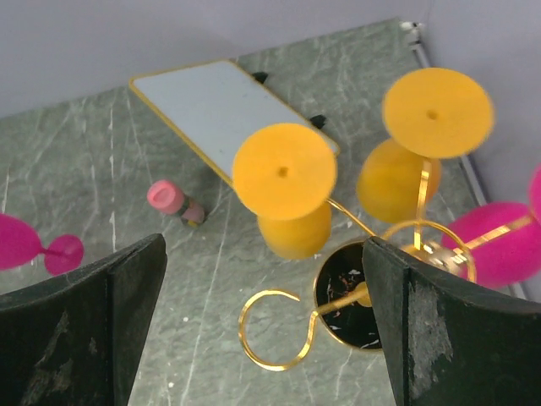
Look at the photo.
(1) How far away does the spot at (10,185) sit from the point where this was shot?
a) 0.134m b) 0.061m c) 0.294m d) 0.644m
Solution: d
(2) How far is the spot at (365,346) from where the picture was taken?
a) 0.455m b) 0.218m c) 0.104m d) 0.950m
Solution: a
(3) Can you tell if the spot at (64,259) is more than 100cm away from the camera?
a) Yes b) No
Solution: b
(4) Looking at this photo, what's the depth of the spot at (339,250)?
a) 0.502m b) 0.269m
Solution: a
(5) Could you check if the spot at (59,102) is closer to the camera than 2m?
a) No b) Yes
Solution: b
